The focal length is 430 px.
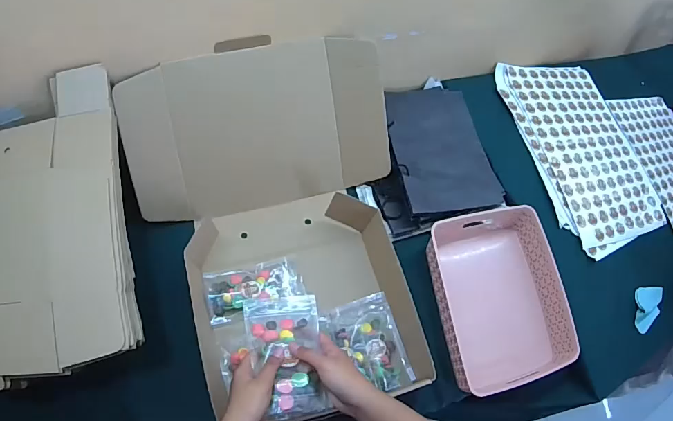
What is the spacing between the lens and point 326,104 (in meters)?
0.777

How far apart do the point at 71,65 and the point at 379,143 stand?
58.4 centimetres

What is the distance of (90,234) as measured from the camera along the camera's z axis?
50.0 centimetres

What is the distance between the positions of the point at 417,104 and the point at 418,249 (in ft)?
1.008

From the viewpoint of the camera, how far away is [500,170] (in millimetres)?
859

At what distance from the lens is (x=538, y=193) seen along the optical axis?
837 mm

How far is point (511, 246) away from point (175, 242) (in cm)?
65.2

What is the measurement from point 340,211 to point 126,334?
43.7 centimetres

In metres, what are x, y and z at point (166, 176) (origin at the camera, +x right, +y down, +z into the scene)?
(-0.302, -0.055, 0.714)

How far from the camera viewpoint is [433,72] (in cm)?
94.5

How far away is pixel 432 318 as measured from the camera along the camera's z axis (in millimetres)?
731

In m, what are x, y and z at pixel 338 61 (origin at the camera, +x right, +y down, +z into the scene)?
(0.005, -0.273, 0.748)

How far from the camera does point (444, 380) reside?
682mm

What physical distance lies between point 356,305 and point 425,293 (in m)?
0.139

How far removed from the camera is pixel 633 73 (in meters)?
1.091

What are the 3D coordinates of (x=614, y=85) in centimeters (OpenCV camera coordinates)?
(86.0, -33.6, 105.4)

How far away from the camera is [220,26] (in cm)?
66.9

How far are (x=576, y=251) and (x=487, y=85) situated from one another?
464mm
